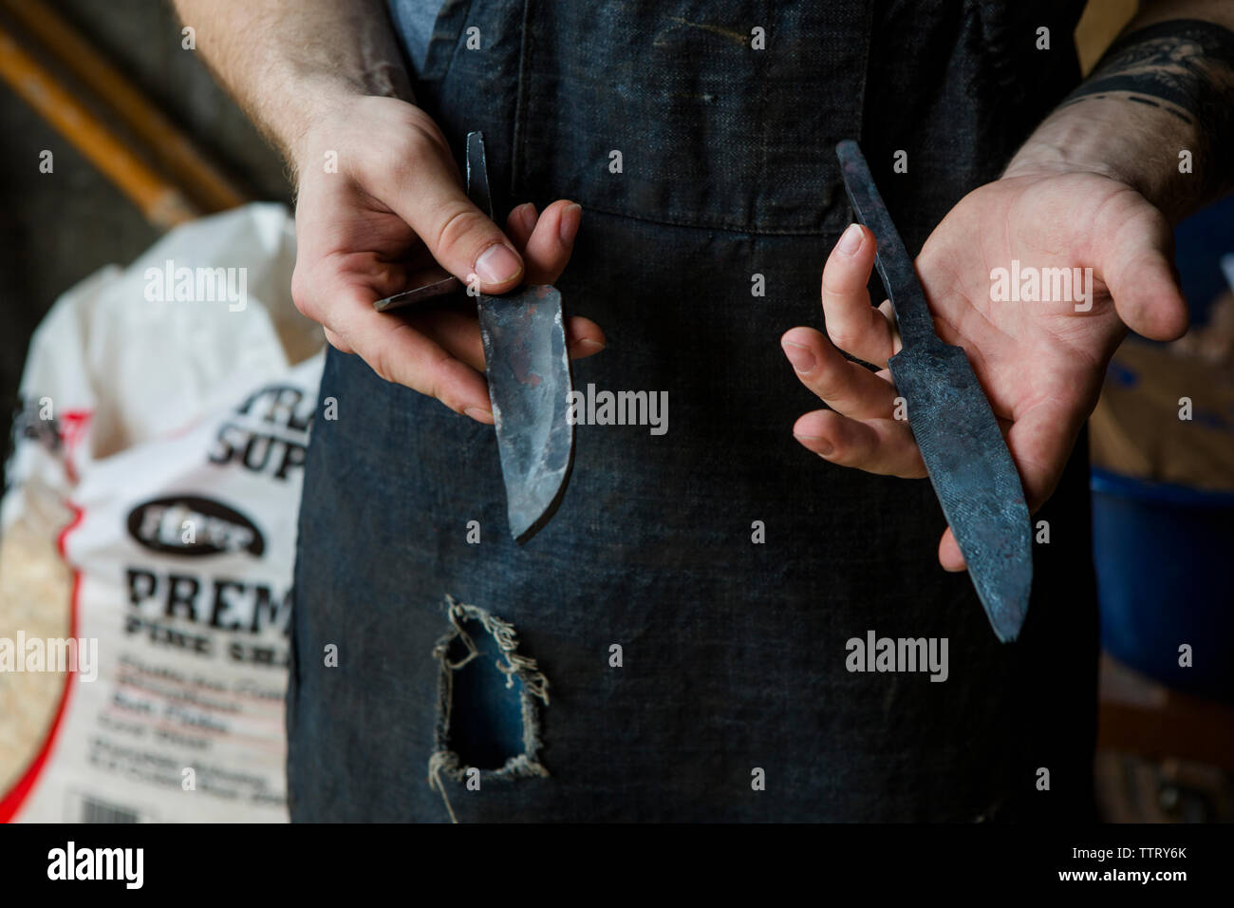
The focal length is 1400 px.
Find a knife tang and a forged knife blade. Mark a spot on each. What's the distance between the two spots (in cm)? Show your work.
Knife tang: at (888, 249), depth ≈ 65.9 cm
Forged knife blade: at (950, 425), depth ≈ 61.5 cm
Gap across the image ≈ 8.6 cm
Depth gap = 65.9 − 61.5 = 4.4 cm
Total distance = √(gap across the image² + depth gap²) = √(8.6² + 4.4²) = 9.7 cm
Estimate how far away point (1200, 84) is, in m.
0.689
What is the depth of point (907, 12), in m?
0.672
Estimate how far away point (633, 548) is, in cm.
70.6
